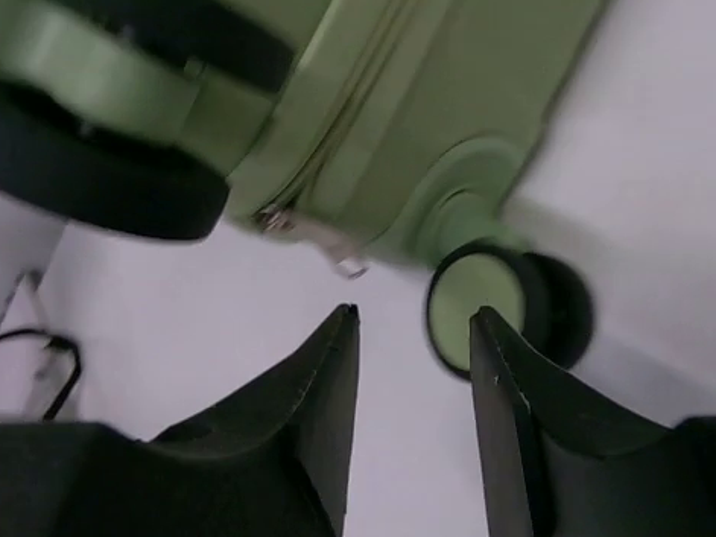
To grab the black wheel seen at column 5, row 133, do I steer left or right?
left
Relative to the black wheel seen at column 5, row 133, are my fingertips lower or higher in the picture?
lower
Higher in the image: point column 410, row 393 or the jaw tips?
the jaw tips
